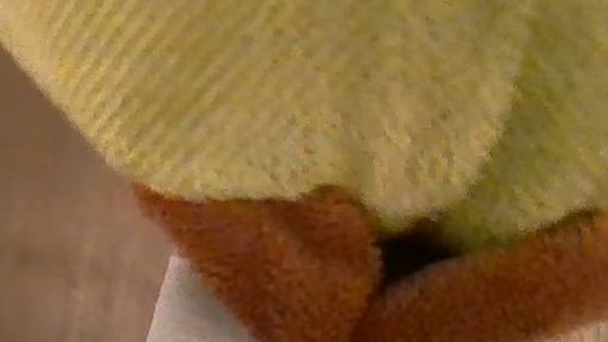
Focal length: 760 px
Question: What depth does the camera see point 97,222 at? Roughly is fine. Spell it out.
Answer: seventy centimetres

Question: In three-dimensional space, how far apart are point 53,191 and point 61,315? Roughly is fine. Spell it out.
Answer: twelve centimetres

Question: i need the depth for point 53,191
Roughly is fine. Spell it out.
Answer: seventy centimetres

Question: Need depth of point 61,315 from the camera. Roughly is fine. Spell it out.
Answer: sixty-eight centimetres

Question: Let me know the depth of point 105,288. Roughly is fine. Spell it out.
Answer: sixty-nine centimetres

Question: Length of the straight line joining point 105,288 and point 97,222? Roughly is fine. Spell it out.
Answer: six centimetres

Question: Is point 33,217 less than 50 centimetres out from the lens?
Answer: no

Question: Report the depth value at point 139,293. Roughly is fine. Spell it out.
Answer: sixty-nine centimetres

